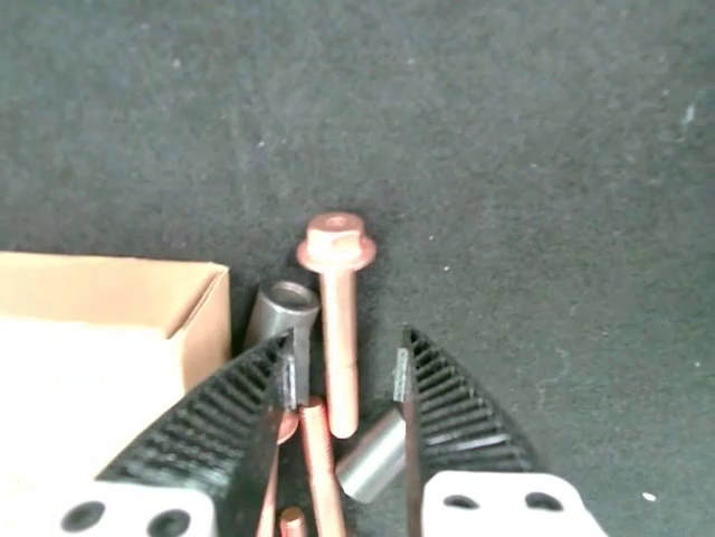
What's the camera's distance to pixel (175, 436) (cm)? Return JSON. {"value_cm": 8.9}
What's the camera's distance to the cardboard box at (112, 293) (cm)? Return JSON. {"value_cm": 12.9}
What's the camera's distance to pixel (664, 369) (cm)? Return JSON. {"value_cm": 14.2}
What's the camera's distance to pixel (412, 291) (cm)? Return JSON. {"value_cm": 13.7}
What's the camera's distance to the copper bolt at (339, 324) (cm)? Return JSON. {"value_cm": 13.6}
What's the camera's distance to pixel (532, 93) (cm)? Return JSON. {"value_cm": 11.6}
